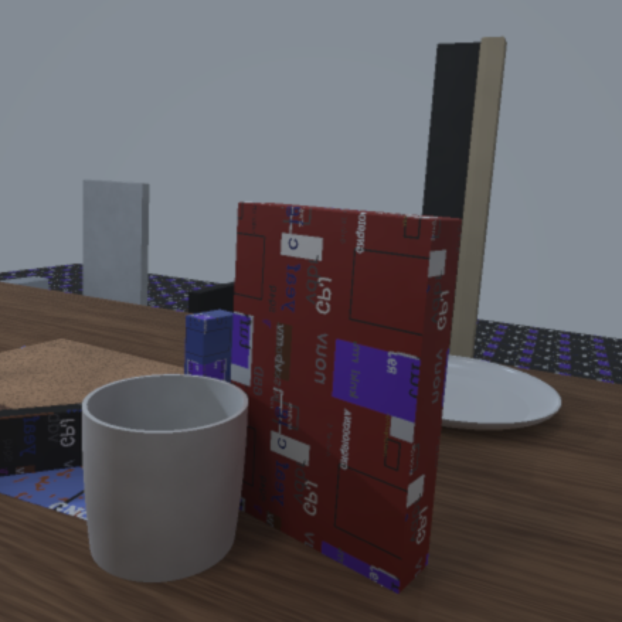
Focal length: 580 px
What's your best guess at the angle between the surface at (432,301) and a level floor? 90°
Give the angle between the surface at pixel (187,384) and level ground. 89°
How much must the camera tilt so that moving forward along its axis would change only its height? 78°
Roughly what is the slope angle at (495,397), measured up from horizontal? 0°
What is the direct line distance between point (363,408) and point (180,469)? 9.8 cm
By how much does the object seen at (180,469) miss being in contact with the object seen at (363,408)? 0.5 cm
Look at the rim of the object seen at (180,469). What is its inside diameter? 8.5 cm
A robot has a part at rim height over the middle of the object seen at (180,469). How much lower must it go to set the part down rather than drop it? 7.8 cm
